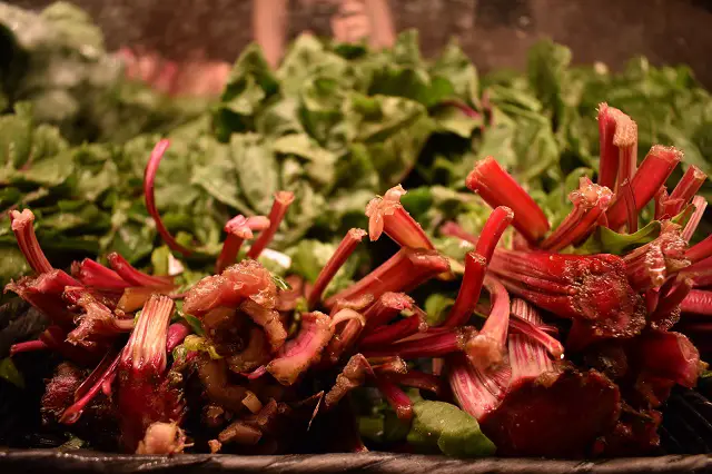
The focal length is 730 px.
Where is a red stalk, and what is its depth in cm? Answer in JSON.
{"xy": [147, 374], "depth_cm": 30.2}
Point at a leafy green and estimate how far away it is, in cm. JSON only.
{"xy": [447, 431], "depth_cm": 30.7}
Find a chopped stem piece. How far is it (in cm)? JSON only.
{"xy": [396, 275], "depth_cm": 34.0}
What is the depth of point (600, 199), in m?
0.32
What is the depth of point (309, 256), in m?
0.41
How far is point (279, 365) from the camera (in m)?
0.31
